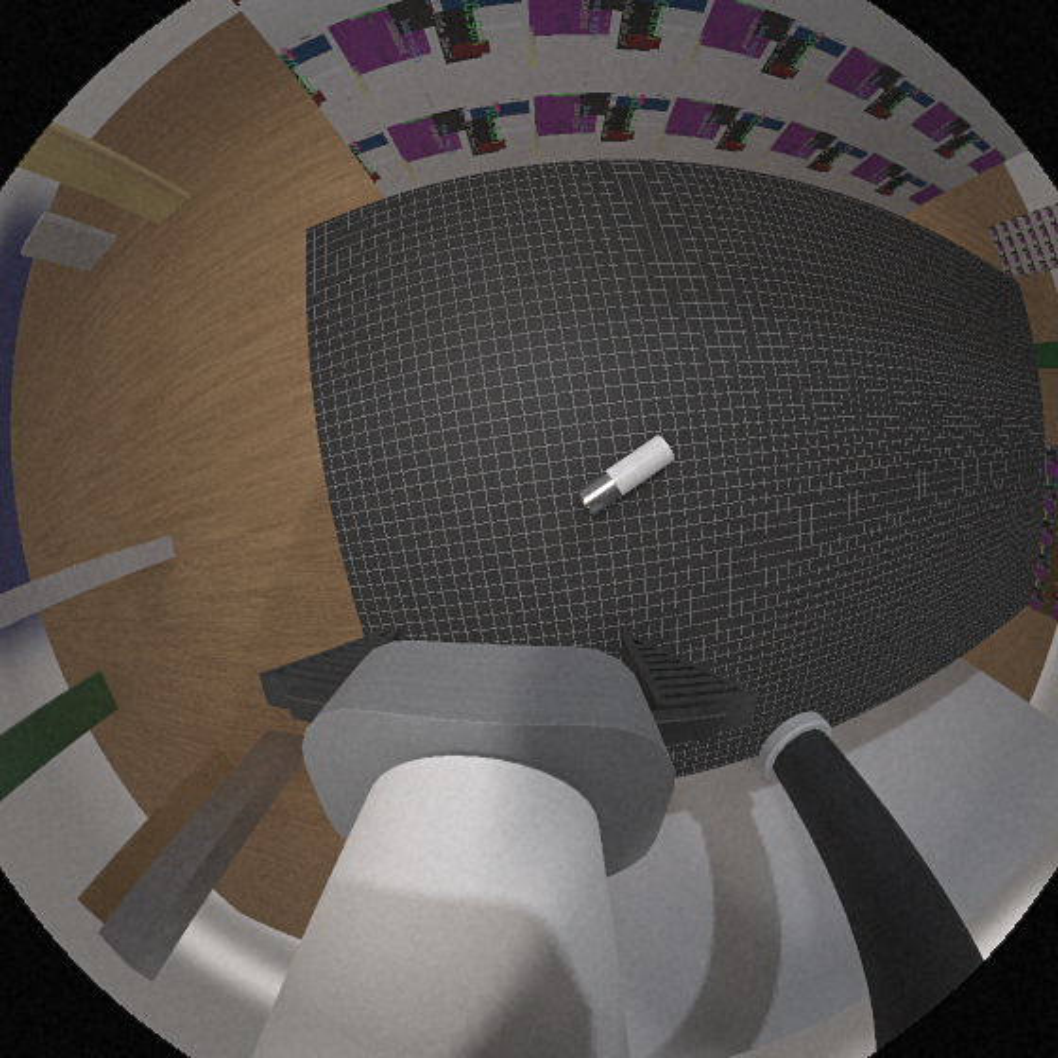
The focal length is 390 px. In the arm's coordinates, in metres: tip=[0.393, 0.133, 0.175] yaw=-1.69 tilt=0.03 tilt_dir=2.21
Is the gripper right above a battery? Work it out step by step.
Battery: at (626, 475)
Where the gripper would land: (526, 554)
Error right in the image ≈ 0.067 m
Error up in the image ≈ 0.062 m
Image right, in the arm's axes = (cos(yaw), sin(yaw)) = (cos(-1.69), sin(-1.69)) = (-0.119, -0.993)
Image up, in the arm's axes = (-sin(yaw), cos(yaw)) = (0.993, -0.119)
Move = error right × image right + error up × image up = 0.067 × (-0.119, -0.993) + 0.062 × (0.993, -0.119) = (0.054, -0.074) m
New position = tip + move = (0.393, 0.133) + (0.054, -0.074) = (0.447, 0.059) m
Length of the move = √(0.054² + (-0.074)²) = 0.092 m
Lined up (within 0.02 m)? 0.092 ≥ 0.02, so no
